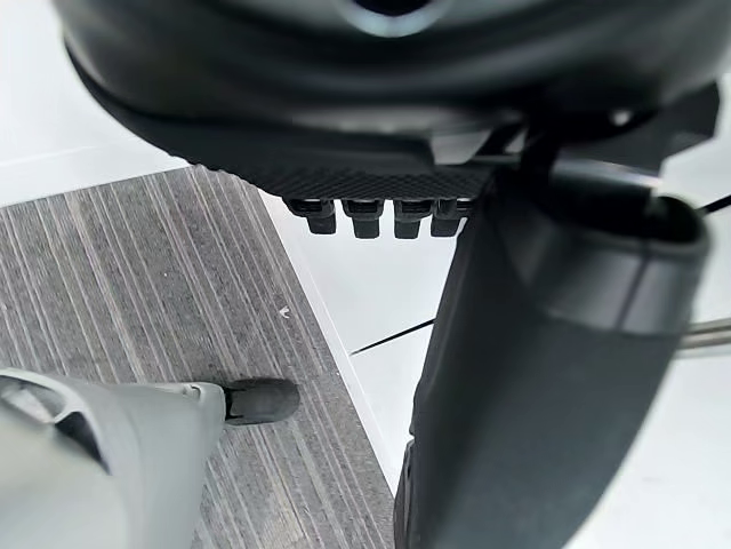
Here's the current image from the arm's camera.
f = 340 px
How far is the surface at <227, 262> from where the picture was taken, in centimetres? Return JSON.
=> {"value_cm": 60.0}
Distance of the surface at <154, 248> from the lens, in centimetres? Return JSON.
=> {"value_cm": 56.7}
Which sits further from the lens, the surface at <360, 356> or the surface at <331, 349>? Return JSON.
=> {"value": "surface at <331, 349>"}
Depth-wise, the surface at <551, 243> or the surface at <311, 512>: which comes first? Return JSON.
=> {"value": "surface at <551, 243>"}
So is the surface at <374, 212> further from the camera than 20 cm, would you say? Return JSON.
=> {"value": false}
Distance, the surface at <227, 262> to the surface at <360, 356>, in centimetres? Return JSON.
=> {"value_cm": 30.5}
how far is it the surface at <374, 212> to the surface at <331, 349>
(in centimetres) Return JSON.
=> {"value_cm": 52.2}
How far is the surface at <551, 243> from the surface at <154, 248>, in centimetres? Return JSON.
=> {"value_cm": 66.0}
